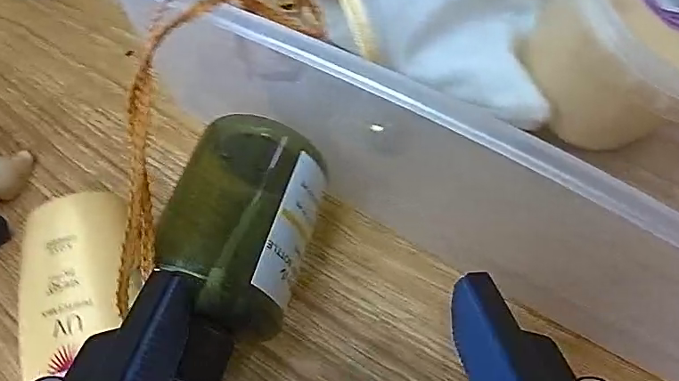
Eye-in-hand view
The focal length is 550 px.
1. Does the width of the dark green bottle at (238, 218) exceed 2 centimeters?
Yep
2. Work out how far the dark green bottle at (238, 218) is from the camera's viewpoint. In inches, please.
5.2
